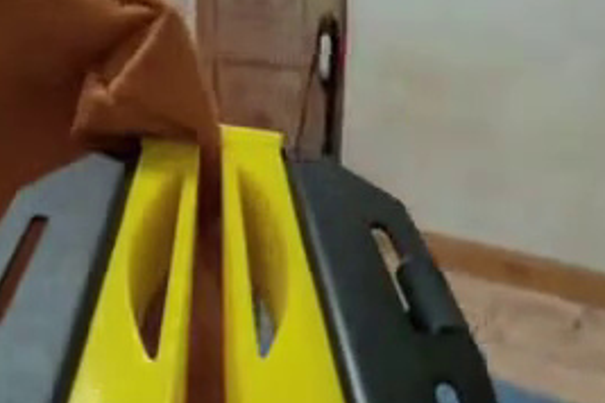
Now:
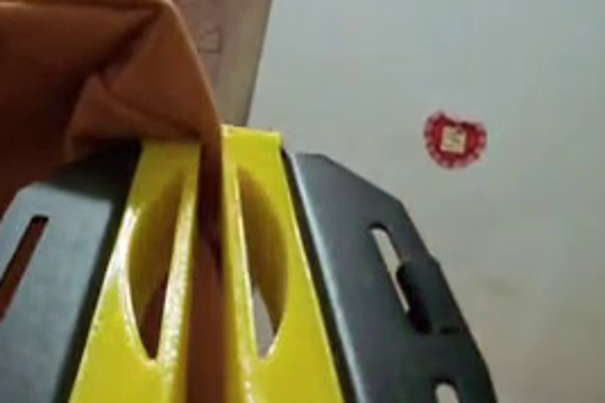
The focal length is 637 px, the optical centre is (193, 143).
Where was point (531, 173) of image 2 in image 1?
out of view
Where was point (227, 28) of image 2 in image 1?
out of view
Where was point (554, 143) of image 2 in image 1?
out of view
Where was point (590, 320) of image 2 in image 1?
out of view
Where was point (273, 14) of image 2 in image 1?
out of view
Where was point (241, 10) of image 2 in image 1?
out of view
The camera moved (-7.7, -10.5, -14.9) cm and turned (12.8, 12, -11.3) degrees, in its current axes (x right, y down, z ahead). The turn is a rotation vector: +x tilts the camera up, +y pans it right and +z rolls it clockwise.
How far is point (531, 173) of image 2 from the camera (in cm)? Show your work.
In image 1: out of view, so can't triangulate
Depth by eye: about 294.6 cm
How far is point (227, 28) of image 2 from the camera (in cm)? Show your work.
In image 1: out of view, so can't triangulate
Depth by eye: about 394.8 cm
